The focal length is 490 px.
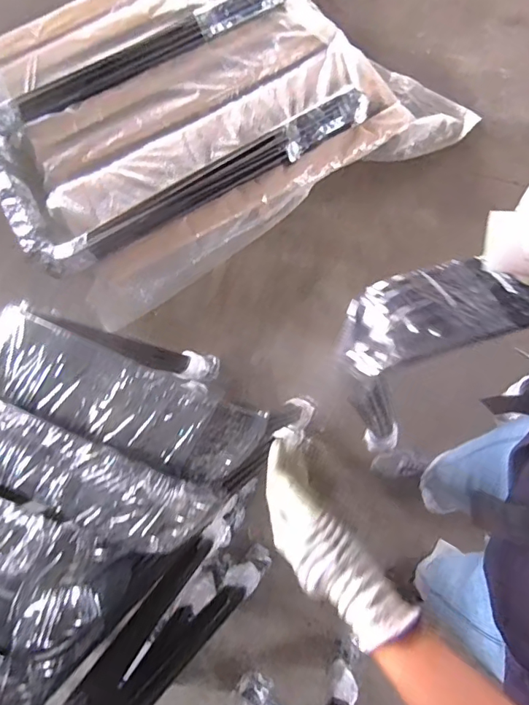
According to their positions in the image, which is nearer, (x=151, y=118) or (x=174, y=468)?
(x=174, y=468)

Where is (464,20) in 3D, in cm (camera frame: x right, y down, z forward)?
(67.0, -111.4, 160.1)

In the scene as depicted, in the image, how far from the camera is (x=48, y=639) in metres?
0.504

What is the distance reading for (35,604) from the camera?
0.503m

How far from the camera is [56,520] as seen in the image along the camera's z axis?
50.7cm

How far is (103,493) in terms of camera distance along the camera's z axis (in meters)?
0.515

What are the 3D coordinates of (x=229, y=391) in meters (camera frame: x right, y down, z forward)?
(-0.098, 0.110, 1.398)

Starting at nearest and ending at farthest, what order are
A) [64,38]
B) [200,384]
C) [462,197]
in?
[200,384] < [462,197] < [64,38]

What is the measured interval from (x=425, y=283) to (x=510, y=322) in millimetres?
72

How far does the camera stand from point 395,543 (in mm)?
1244

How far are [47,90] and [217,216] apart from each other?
0.688 m

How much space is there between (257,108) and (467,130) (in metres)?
0.660

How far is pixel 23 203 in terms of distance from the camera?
4.594 ft

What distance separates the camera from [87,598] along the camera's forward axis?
1.733 feet

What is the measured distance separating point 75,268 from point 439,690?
51.00 inches

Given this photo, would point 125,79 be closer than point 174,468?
No

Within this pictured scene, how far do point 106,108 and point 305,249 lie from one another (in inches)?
29.81

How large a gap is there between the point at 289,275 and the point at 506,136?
815mm

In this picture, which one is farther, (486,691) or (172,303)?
(172,303)

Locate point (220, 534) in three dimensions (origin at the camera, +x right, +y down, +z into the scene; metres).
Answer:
(-0.096, 0.405, 1.098)

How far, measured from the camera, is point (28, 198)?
141.3 cm

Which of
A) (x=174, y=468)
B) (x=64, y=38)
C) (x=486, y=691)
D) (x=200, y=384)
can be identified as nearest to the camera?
(x=486, y=691)

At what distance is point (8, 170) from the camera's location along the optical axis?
143.7 centimetres
